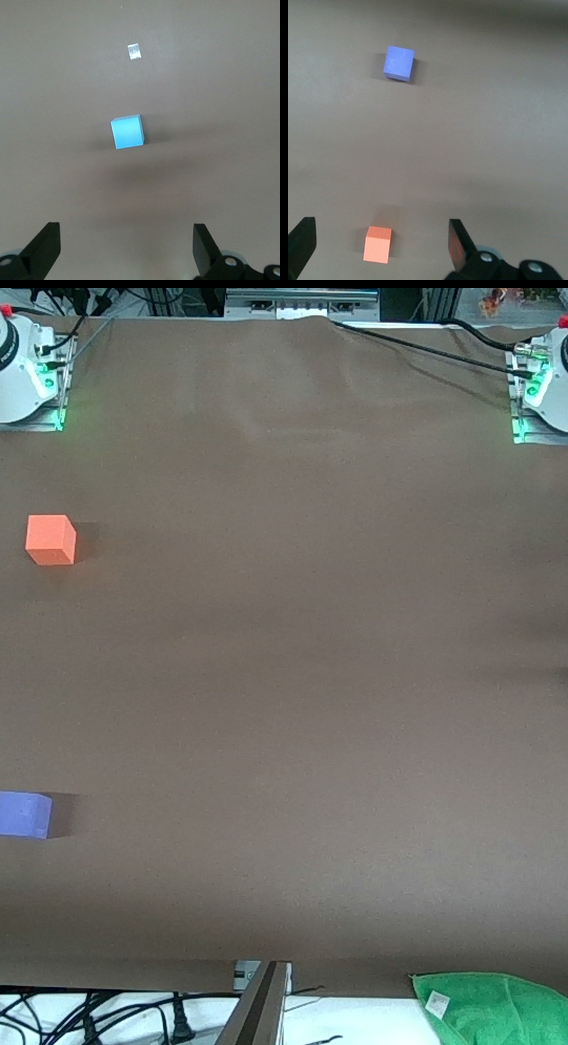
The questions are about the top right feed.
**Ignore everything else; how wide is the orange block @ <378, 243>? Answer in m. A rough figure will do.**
0.06 metres.

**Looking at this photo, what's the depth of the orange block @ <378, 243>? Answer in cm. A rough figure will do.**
55 centimetres.

